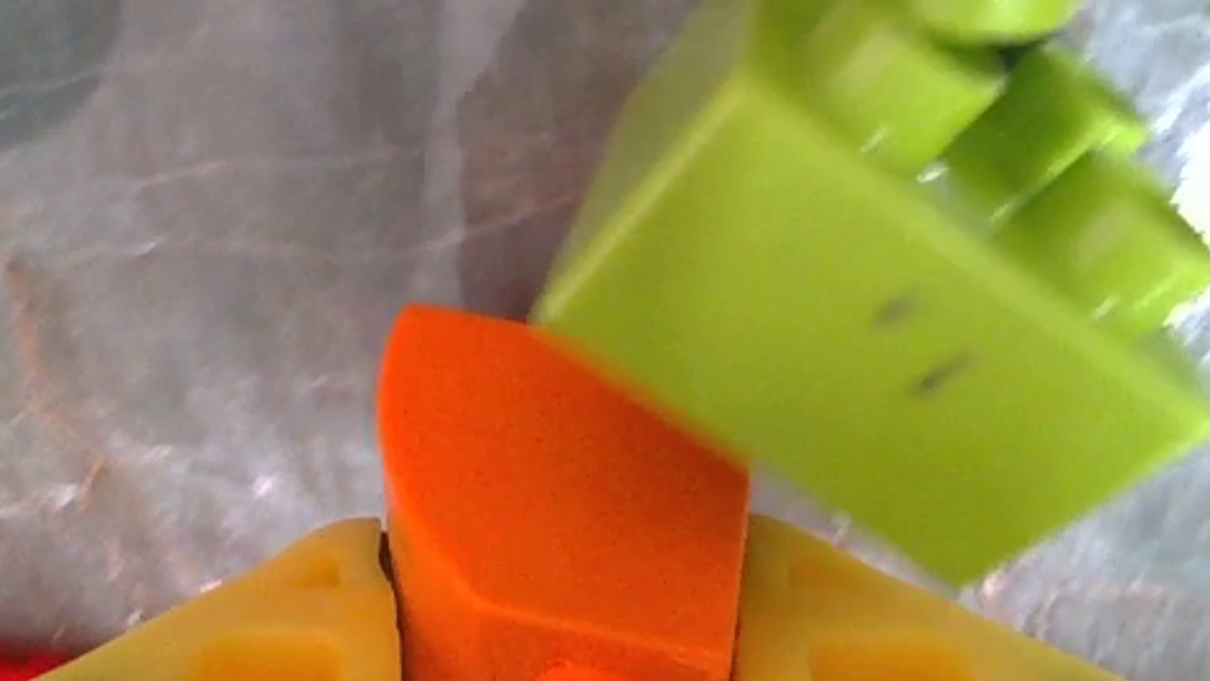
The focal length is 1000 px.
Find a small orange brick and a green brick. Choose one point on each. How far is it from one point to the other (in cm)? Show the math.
Small orange brick: at (555, 519), depth ~ 6.9 cm
Green brick: at (873, 341), depth ~ 5.2 cm
Difference in the image plane ~ 2.3 cm
Depth difference = 6.9 - 5.2 = 1.7 cm
Distance = sqrt(difference in the image plane**2 + depth difference**2) = sqrt(2.3**2 + 1.7**2) = 2.9 cm
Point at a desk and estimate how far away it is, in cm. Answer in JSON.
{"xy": [59, 113], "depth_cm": 9.7}
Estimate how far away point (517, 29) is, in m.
0.082
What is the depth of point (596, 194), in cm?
6.3
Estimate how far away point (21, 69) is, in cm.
9.6
